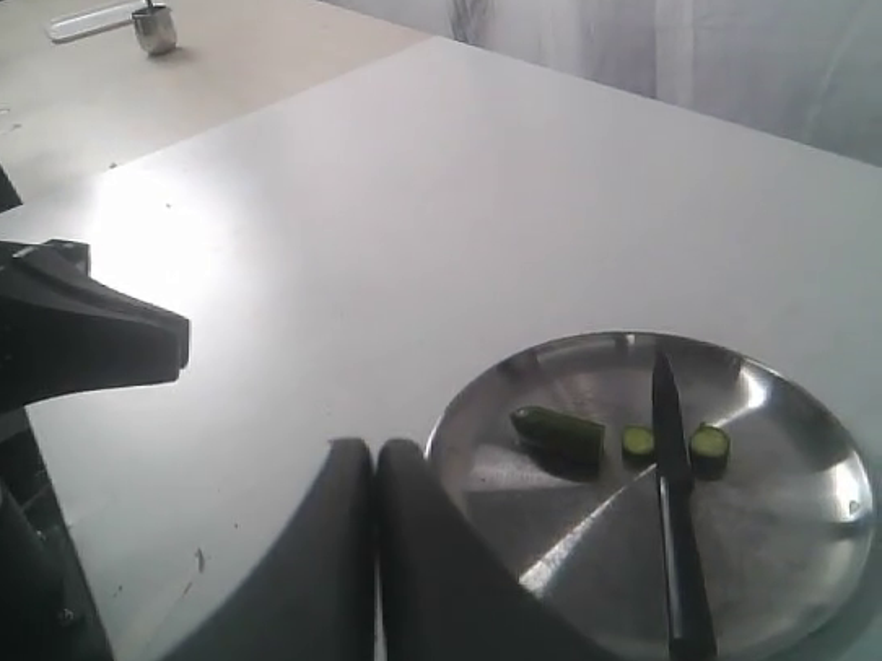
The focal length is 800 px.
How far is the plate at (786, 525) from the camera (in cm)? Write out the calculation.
True size ≈ 25.2 cm
Opposite edges: (503, 362), (828, 617)
Apparent size = √((828 - 503)² + (617 - 362)²) = 413 px
Depth = focal length · true size / apparent size = 800 · 25.2 / 413 = 48.8 cm
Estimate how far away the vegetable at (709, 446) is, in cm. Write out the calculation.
True size ≈ 3.2 cm
Opposite edges: (709, 425), (709, 477)
Apparent size = 477 - 425 = 52 px
Depth = focal length · true size / apparent size = 800 · 3.2 / 52 = 49.2 cm
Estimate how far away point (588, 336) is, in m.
0.60
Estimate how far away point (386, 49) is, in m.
1.32
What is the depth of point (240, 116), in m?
1.17
